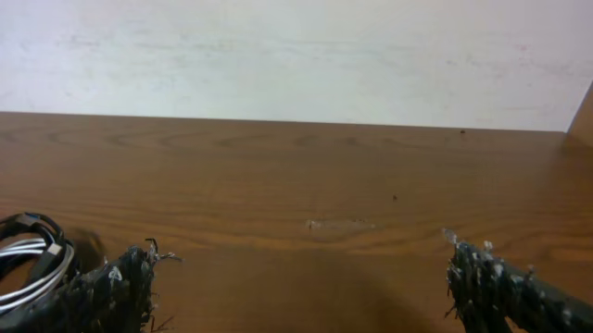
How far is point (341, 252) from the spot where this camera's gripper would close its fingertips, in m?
0.242

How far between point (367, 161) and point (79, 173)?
1.441 ft

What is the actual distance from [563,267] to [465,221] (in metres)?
0.099

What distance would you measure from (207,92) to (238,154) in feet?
0.568

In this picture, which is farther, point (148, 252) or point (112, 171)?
point (112, 171)

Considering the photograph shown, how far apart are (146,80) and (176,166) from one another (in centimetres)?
23.1

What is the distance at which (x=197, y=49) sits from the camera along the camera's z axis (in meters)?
0.552

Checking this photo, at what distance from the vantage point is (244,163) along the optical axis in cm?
47.6

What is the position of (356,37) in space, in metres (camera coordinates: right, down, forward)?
(0.112, -0.230, 0.538)

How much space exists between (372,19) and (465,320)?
0.537 m

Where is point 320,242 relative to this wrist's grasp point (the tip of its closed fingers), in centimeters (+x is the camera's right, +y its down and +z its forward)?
(3.0, 5.2, 24.0)

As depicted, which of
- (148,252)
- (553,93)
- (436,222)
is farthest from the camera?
(553,93)

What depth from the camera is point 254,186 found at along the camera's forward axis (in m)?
0.424

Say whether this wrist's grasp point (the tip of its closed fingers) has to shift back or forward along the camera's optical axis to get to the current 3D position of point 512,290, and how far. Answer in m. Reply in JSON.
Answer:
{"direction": "back", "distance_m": 0.026}

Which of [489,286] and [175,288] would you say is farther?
[175,288]

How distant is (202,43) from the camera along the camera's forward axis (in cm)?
54.6

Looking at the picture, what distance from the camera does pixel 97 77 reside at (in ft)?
1.907

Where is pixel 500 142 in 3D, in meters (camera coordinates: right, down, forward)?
(0.398, -0.043, 0.573)

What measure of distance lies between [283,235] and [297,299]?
83 mm

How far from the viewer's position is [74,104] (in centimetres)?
60.9

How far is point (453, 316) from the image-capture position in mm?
263

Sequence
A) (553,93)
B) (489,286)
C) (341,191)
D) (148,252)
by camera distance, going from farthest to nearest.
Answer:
(553,93), (341,191), (148,252), (489,286)

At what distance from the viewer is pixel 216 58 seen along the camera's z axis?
560mm

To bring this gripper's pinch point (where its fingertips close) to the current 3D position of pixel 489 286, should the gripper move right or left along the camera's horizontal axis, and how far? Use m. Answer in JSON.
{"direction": "right", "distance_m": 0.050}

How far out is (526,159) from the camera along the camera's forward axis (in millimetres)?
521

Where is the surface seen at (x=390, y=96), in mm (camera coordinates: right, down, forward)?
(191, -135, 592)

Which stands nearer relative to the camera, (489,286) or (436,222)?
(489,286)
